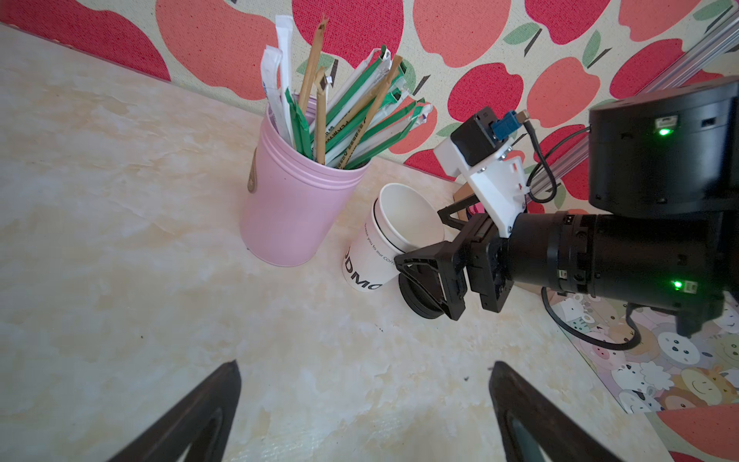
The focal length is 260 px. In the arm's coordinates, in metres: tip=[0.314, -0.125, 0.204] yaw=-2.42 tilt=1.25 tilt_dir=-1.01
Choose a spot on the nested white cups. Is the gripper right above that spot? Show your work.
Nested white cups: pixel (380, 243)
Going straight down, the gripper lands at: (260, 436)
Gap right in the image: about 0.071 m
Gap up in the image: about 0.152 m
Image right, in the arm's axes = (cos(yaw), sin(yaw)) = (cos(-2.42), sin(-2.42)) = (-0.751, -0.661)
Image up, in the arm's axes = (-sin(yaw), cos(yaw)) = (0.661, -0.751)
Move = gap right * image right + gap up * image up = 0.071 * (-0.751, -0.661) + 0.152 * (0.661, -0.751) = (0.047, -0.161) m
Goal = tip + move = (0.314, -0.125) + (0.047, -0.161) = (0.361, -0.286) m
Distance to move = sqrt(0.047^2 + (-0.161)^2) = 0.168 m
Lined up (within 0.02 m)? 0.168 >= 0.02, so no
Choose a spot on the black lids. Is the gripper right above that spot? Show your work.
Black lids: pixel (416, 297)
Going straight down, the gripper lands at: (260, 436)
Gap right in the image: about 0.176 m
Gap up in the image: about 0.155 m
Image right, in the arm's axes = (cos(yaw), sin(yaw)) = (cos(-2.42), sin(-2.42)) = (-0.751, -0.661)
Image up, in the arm's axes = (-sin(yaw), cos(yaw)) = (0.661, -0.751)
Move = gap right * image right + gap up * image up = 0.176 * (-0.751, -0.661) + 0.155 * (0.661, -0.751) = (-0.030, -0.233) m
Goal = tip + move = (0.314, -0.125) + (-0.030, -0.233) = (0.284, -0.358) m
Distance to move = sqrt((-0.030)^2 + (-0.233)^2) = 0.235 m
Lined up (within 0.02 m)? 0.235 >= 0.02, so no
